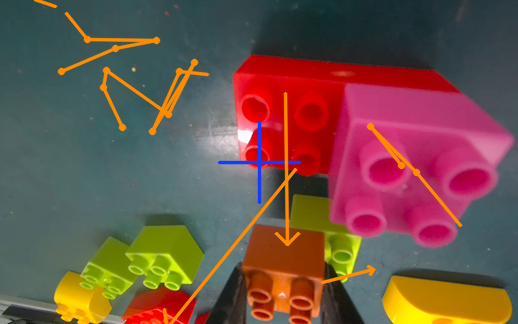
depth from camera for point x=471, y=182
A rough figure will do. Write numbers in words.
five centimetres

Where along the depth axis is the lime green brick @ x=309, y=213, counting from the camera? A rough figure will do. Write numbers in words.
ten centimetres

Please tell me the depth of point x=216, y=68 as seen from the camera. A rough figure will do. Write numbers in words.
nine centimetres

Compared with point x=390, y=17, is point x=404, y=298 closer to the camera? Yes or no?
no

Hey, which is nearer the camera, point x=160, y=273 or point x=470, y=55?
point x=470, y=55

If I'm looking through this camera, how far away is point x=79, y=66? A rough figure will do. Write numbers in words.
ten centimetres

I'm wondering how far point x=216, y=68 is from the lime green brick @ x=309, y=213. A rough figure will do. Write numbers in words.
seven centimetres

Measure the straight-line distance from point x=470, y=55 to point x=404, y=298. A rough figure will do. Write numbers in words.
thirteen centimetres

